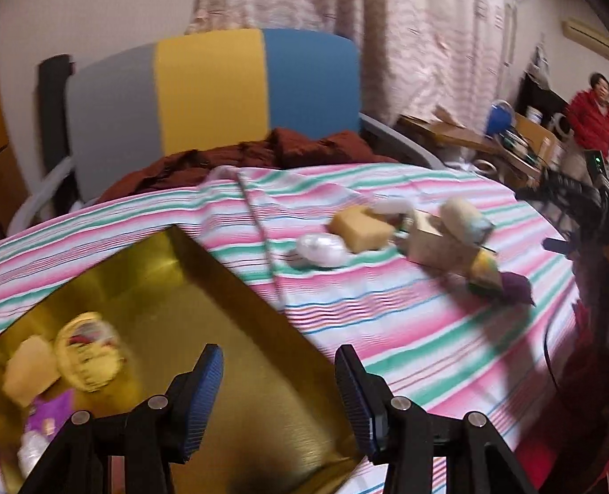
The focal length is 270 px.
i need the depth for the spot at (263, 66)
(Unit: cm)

about 80.3 centimeters

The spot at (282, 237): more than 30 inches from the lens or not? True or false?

false

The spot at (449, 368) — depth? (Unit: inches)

about 8.6 inches

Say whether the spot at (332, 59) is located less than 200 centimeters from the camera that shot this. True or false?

true

